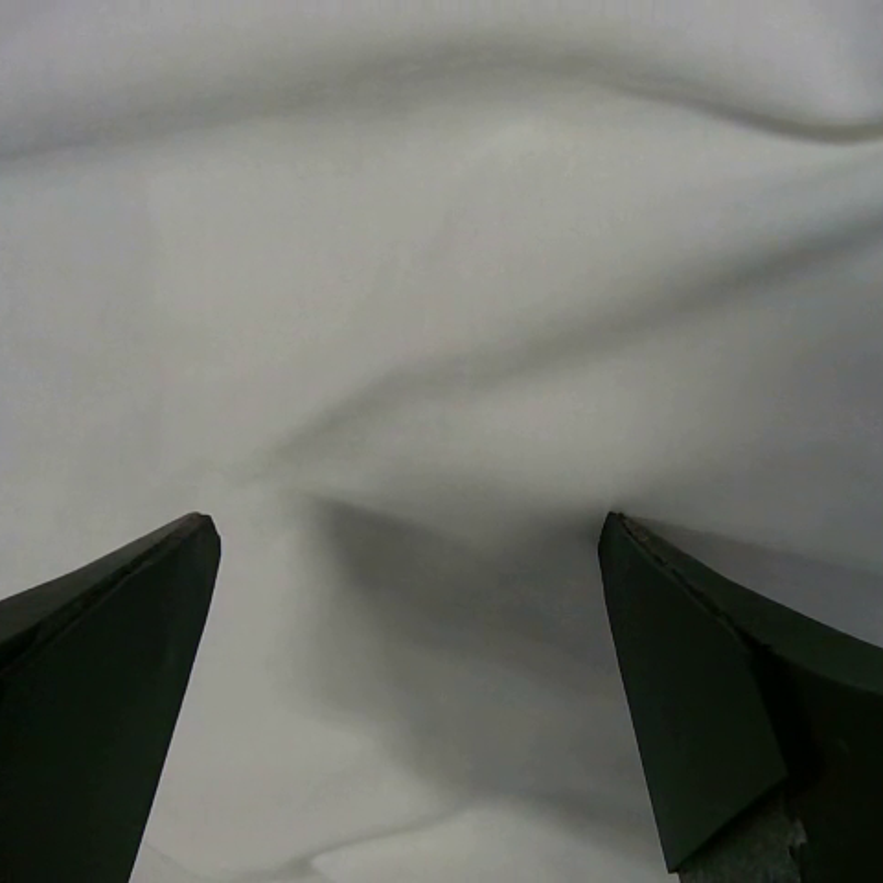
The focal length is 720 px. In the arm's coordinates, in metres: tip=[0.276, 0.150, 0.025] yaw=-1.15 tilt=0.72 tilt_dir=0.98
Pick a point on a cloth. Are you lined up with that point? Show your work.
Cloth: pixel (409, 286)
Spot straight below the gripper: (440, 509)
Offset right in the picture ≈ -0.007 m
Offset up in the picture ≈ 0.049 m
Picture right, in the arm's axes = (cos(yaw), sin(yaw)) = (cos(-1.15), sin(-1.15)) = (0.408, -0.913)
Picture up, in the arm's axes = (-sin(yaw), cos(yaw)) = (0.913, 0.408)
Move = offset right × picture right + offset up × picture up = -0.007 × (0.408, -0.913) + 0.049 × (0.913, 0.408) = (0.042, 0.026) m
Goal = tip + move = (0.276, 0.150) + (0.042, 0.026) = (0.318, 0.176) m
Distance to move = √(0.042² + 0.026²) = 0.049 m
Lined up (within 0.02 m)? 0.049 ≥ 0.02, so no
